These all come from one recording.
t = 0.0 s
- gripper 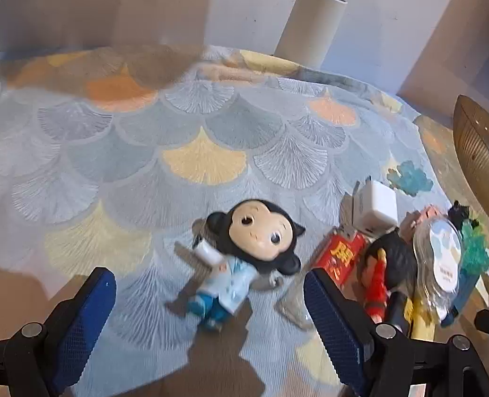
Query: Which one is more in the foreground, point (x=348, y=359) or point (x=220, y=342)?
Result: Point (x=348, y=359).
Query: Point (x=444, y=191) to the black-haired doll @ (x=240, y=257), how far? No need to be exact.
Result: Around 27 centimeters.
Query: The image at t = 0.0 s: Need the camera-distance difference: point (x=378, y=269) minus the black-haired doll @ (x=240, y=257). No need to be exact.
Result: Around 2 centimeters.
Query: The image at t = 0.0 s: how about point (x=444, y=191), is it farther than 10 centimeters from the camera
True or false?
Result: True.
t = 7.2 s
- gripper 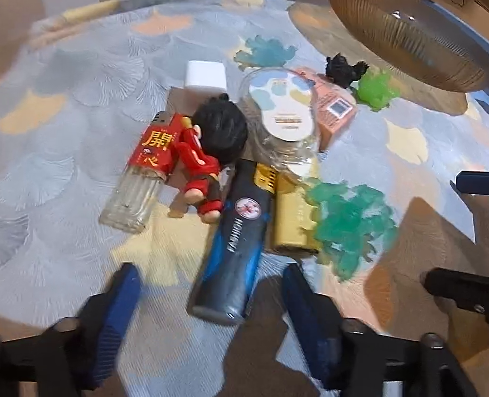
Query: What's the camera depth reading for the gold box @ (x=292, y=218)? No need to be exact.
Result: Around 13 centimeters.
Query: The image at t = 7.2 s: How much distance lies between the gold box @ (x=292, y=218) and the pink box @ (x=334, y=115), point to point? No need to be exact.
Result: Around 8 centimeters.
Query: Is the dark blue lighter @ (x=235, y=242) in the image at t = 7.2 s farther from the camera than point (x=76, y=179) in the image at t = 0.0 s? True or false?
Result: False.
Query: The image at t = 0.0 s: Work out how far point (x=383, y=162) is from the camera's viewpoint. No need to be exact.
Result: Around 24 centimeters.
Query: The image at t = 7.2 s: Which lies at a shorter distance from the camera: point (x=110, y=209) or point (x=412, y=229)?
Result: Point (x=110, y=209).
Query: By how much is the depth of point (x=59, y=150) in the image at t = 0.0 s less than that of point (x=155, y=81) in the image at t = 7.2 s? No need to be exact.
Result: 3 centimeters.
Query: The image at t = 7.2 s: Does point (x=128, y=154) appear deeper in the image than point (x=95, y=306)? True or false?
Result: True.
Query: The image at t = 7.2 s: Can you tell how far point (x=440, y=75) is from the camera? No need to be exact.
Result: Around 22 centimeters.
